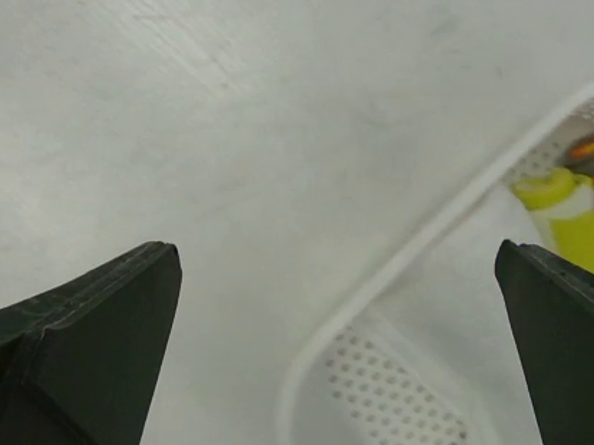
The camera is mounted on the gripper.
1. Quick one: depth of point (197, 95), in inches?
15.5 in
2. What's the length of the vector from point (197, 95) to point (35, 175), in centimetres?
12.0 cm
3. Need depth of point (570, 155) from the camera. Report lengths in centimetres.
39.4 cm
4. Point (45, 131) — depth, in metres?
0.386 m
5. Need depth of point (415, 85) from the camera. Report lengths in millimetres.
406 mm
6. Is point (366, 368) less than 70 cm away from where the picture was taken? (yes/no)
Yes
